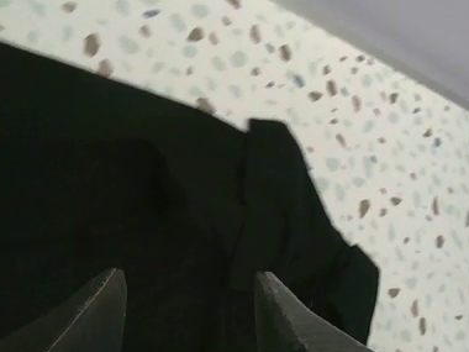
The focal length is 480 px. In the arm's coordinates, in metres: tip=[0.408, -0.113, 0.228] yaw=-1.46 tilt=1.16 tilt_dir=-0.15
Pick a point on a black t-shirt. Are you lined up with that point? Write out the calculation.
Black t-shirt: pixel (36, 185)
Going straight down, the gripper lands at: (34, 301)
Offset right in the picture ≈ -0.006 m
Offset up in the picture ≈ 0.082 m
Picture right, in the arm's axes = (cos(yaw), sin(yaw)) = (cos(-1.46), sin(-1.46)) = (0.111, -0.994)
Picture up, in the arm's axes = (-sin(yaw), cos(yaw)) = (0.994, 0.111)
Move = offset right * picture right + offset up * picture up = -0.006 * (0.111, -0.994) + 0.082 * (0.994, 0.111) = (0.081, 0.015) m
Goal = tip + move = (0.408, -0.113) + (0.081, 0.015) = (0.489, -0.098) m
Length of the move = sqrt(0.081^2 + 0.015^2) = 0.082 m
Lined up (within 0.02 m)? 0.082 >= 0.02, so no
